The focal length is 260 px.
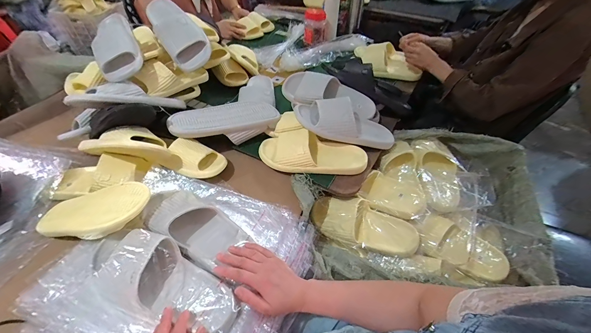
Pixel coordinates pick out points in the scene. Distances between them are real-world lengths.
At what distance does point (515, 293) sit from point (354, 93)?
0.583 metres

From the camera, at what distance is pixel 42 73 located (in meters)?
0.924

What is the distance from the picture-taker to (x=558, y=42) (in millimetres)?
578

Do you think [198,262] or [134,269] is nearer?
[134,269]

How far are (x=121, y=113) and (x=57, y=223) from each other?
10.11 inches

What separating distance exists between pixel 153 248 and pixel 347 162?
44.5 cm

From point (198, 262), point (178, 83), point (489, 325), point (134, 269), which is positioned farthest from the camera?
point (178, 83)

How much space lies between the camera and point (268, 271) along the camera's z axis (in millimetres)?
462

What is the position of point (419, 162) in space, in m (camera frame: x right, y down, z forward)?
(0.334, -0.010, 0.712)

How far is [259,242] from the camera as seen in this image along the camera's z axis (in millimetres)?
531

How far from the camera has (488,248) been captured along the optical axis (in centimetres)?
59.3

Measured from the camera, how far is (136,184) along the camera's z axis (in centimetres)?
51.3

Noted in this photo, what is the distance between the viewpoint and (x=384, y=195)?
0.684 m

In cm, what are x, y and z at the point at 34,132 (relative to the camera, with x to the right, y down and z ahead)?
(-75.2, -9.8, 75.8)

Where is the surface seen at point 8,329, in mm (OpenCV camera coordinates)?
(-470, 267, 431)

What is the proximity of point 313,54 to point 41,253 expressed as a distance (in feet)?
3.449

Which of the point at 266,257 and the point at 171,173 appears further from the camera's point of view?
the point at 171,173

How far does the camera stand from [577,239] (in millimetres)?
802

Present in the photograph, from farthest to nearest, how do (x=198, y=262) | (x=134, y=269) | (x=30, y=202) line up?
(x=30, y=202)
(x=198, y=262)
(x=134, y=269)

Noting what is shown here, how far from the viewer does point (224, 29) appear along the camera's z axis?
47.80 inches

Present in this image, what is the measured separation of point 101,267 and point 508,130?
1.215 metres

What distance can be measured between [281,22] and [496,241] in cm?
132.3

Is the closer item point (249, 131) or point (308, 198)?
point (308, 198)
